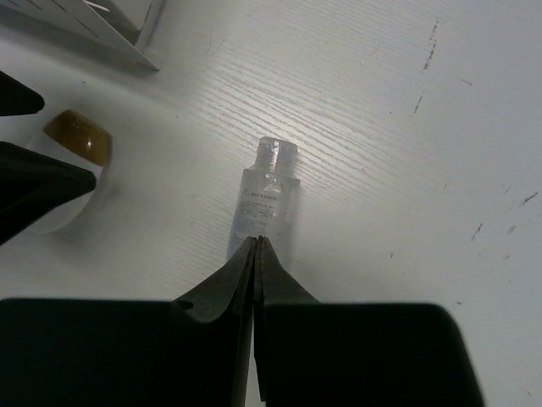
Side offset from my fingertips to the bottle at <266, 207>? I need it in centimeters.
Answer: 0.3 cm to the right
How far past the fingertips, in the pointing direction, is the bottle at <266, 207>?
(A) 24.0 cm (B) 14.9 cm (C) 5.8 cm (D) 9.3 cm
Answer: C
